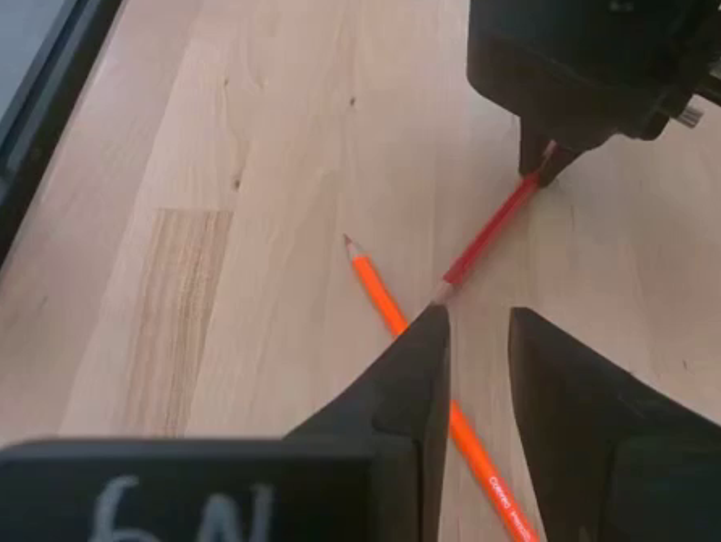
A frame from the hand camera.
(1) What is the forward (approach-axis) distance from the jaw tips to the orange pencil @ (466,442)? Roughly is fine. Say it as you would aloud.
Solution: seven centimetres
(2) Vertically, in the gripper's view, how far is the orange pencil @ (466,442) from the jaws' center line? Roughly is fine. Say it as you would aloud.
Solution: eight centimetres down
